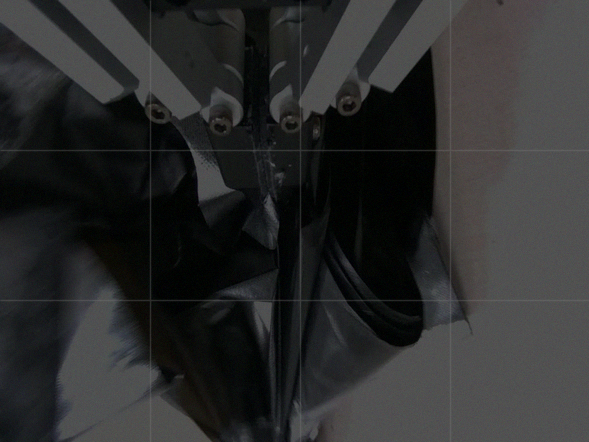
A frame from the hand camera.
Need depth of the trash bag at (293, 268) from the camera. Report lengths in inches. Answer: roughly 4.3 inches
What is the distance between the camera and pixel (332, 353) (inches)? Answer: roughly 4.4 inches
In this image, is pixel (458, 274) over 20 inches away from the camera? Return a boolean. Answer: false
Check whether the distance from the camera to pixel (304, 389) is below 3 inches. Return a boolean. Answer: false
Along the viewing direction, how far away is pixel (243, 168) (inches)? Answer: roughly 3.7 inches
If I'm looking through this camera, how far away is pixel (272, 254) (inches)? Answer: roughly 4.7 inches
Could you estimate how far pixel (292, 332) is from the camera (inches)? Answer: roughly 4.5 inches
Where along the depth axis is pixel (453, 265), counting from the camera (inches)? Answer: roughly 7.6 inches
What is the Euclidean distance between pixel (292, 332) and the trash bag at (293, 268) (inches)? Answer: roughly 0.8 inches
